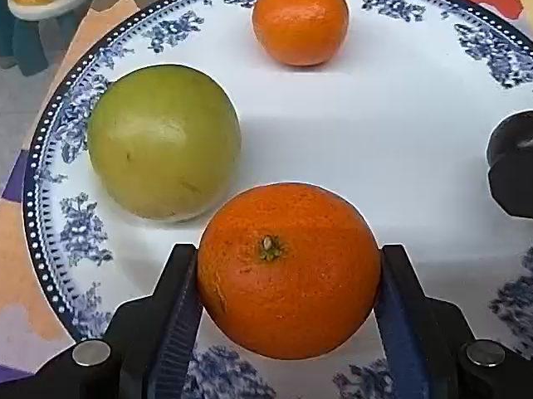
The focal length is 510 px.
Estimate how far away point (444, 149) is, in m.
0.18
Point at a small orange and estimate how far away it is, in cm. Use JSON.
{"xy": [286, 259], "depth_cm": 9.7}
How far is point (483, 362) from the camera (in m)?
0.07
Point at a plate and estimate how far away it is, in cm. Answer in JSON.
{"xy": [392, 124], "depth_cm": 19.5}
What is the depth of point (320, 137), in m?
0.19
